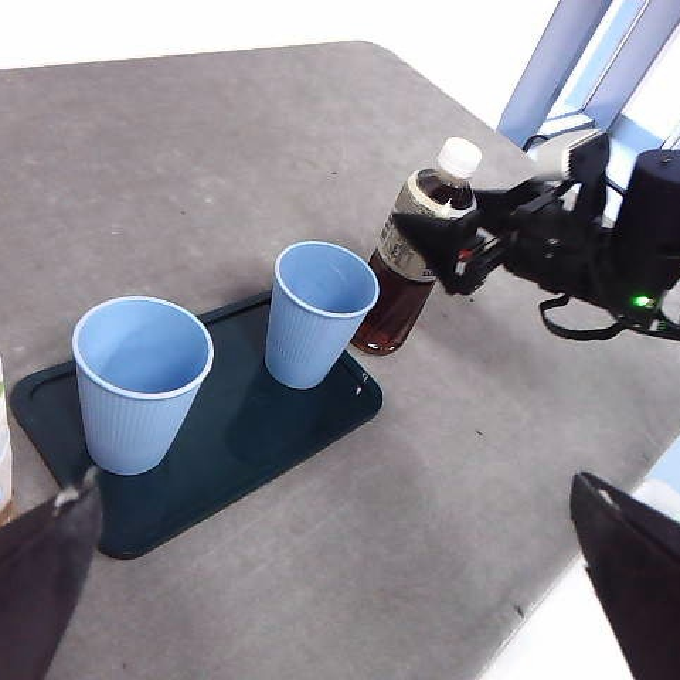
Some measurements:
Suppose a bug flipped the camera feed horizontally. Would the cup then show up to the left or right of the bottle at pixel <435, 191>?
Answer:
Right
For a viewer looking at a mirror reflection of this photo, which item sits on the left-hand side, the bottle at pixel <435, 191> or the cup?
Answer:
The bottle
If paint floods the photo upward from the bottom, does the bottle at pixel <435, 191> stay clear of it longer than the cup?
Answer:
Yes
